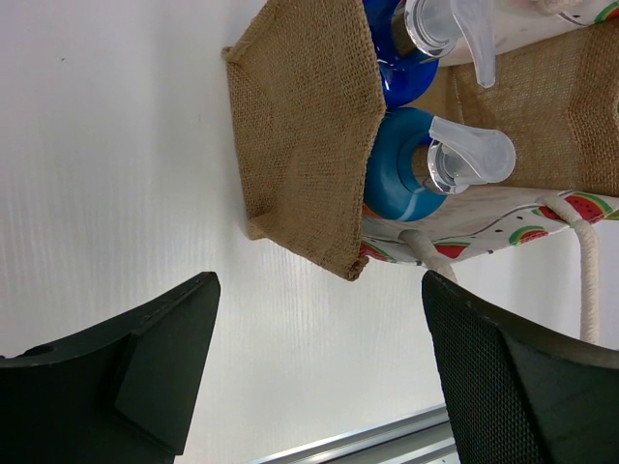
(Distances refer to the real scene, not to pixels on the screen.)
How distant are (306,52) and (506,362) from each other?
160mm

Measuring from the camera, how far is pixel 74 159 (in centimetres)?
23.9

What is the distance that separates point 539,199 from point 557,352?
0.20 metres

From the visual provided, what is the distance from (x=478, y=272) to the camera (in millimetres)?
400

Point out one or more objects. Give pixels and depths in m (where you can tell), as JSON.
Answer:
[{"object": "blue-capped bottle", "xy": [396, 178], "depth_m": 0.172}, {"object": "blue bottle", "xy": [405, 60], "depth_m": 0.160}, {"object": "rope handle", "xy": [585, 260]}]

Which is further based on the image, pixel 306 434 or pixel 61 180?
pixel 306 434

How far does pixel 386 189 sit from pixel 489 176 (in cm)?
4.7

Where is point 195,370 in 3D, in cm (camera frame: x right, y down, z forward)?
(-3.9, 4.6, 12.4)

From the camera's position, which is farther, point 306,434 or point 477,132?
point 306,434

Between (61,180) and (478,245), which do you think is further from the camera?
(61,180)

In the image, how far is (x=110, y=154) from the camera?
0.25 m

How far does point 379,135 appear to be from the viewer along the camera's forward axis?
0.563 ft

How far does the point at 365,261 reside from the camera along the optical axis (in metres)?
0.15

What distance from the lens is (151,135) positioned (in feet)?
0.84

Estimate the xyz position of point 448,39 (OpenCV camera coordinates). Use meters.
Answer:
(0.051, -0.074, 0.143)

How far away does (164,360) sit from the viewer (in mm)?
101

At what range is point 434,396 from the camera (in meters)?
0.39

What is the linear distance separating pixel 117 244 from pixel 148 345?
188 mm
